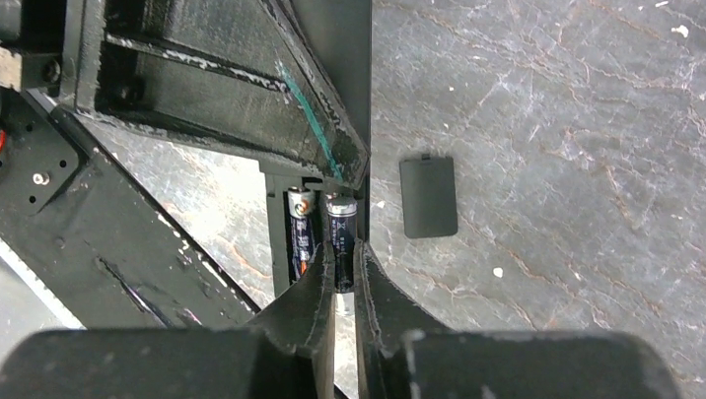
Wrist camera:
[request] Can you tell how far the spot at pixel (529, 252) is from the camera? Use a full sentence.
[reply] The spot at pixel (529, 252) has a depth from the camera of 306 mm.
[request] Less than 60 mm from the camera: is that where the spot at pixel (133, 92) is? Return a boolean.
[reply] False
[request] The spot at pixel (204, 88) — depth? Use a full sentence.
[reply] The spot at pixel (204, 88) is at a depth of 127 mm.
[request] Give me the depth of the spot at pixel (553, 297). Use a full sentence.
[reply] The photo places the spot at pixel (553, 297) at a depth of 307 mm.
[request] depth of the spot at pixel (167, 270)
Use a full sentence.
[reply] Seen from the camera, the spot at pixel (167, 270) lies at a depth of 336 mm.
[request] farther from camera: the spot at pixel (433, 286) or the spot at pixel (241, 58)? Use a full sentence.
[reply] From the camera's viewpoint, the farther of the spot at pixel (433, 286) and the spot at pixel (241, 58) is the spot at pixel (433, 286).
